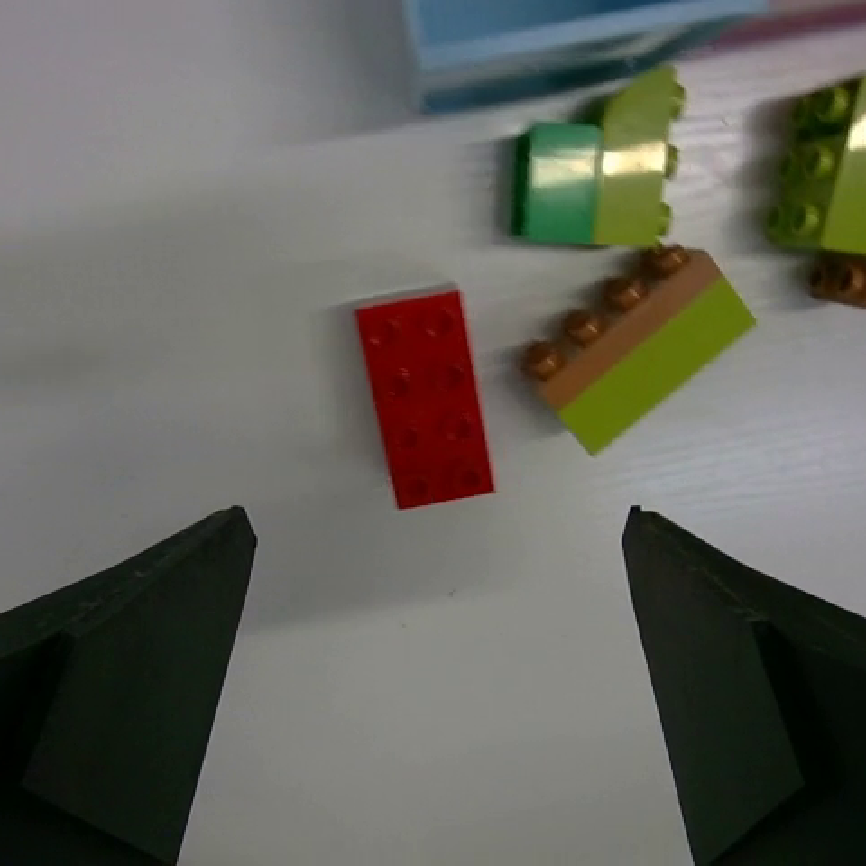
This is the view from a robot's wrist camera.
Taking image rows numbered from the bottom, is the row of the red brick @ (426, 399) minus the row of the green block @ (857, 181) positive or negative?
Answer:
negative
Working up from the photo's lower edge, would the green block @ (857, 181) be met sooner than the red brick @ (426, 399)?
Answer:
no
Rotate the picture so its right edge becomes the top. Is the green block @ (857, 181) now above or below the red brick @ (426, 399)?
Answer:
above
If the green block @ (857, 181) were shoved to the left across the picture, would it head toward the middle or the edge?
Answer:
the middle
